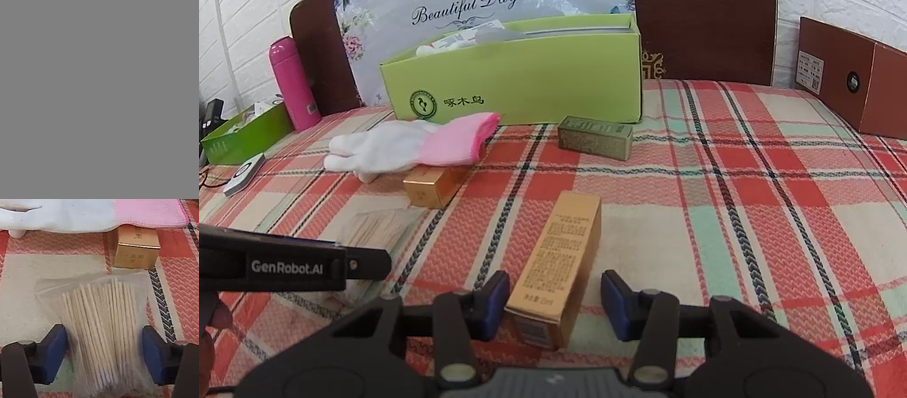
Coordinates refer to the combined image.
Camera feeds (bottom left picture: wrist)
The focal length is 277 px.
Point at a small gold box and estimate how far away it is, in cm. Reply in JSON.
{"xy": [136, 247], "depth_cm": 19.3}
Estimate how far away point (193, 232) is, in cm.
25.0
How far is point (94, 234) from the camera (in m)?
0.23
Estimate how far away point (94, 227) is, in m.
0.19
